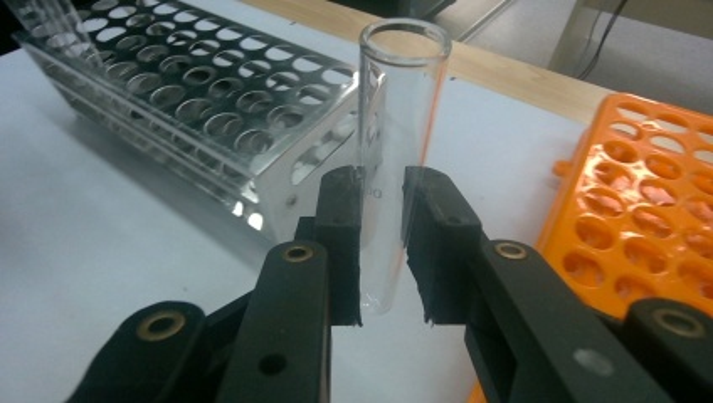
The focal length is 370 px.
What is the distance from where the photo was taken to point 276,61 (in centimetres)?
22.8

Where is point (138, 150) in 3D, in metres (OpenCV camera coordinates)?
(-0.161, -0.038, 0.270)

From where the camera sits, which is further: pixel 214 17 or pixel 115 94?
pixel 214 17

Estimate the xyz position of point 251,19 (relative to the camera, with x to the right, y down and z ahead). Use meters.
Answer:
(-0.122, -0.213, 0.425)

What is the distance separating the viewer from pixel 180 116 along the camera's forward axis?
0.197m

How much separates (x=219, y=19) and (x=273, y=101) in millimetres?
115

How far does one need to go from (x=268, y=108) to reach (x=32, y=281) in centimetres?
17.7

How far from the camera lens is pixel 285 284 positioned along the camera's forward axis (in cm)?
6.4

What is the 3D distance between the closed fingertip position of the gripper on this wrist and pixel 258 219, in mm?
128

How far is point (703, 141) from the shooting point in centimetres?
21.4

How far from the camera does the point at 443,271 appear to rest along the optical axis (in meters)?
0.080

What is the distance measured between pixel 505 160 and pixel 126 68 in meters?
0.266

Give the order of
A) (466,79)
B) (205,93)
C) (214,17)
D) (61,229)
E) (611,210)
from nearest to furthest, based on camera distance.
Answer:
(611,210) < (205,93) < (61,229) < (214,17) < (466,79)

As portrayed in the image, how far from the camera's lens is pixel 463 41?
1.735 metres

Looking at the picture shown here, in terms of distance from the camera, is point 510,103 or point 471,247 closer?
point 471,247

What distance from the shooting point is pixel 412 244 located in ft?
0.305

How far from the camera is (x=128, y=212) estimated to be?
9.82 inches

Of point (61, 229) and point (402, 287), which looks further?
point (61, 229)

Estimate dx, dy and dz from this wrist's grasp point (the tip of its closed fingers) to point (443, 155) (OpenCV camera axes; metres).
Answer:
(0.058, -0.042, 0.167)

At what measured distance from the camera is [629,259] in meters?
0.168

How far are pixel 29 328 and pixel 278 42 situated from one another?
0.221 m

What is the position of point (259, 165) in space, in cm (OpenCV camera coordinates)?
(-4.5, -1.7, 17.3)

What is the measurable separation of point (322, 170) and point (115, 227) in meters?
0.146

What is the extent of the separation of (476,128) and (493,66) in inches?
5.33

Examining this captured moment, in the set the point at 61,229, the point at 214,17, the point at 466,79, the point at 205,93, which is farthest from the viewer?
the point at 466,79

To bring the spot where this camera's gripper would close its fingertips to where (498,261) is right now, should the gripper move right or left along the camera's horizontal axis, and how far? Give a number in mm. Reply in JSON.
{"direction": "right", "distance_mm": 19}

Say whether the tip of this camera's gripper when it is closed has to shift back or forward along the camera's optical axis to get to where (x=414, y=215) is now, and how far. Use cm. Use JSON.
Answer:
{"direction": "back", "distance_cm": 2.2}
